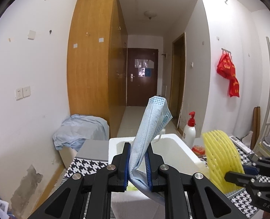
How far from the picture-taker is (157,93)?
392.0 centimetres

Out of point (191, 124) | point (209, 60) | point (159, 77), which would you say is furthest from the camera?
point (159, 77)

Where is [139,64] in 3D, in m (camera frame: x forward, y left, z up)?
(3.639, -0.166, 1.523)

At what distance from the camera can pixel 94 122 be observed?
130.0 cm

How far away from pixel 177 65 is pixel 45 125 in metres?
2.87

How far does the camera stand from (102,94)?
1372 mm

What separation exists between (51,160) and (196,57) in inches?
95.12

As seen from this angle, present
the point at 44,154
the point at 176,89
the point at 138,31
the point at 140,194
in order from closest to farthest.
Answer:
the point at 140,194, the point at 44,154, the point at 176,89, the point at 138,31

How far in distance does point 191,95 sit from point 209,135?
180.2cm

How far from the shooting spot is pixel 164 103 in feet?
0.40

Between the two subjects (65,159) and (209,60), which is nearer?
(65,159)

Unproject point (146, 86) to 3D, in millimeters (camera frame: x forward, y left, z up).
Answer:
(3850, -401, 799)

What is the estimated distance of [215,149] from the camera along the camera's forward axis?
130 mm

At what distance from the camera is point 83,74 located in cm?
129.2

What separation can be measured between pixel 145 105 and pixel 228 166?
12.932ft

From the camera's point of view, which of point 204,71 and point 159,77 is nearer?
point 204,71

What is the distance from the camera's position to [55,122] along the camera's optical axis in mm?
1082

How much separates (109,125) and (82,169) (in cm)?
116.1

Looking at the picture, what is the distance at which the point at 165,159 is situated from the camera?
0.28 metres

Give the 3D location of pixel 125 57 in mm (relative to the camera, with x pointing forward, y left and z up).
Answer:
(3266, 299, 1629)

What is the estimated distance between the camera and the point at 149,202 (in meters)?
0.11

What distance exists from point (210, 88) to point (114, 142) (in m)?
1.45

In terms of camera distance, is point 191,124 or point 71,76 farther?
point 71,76
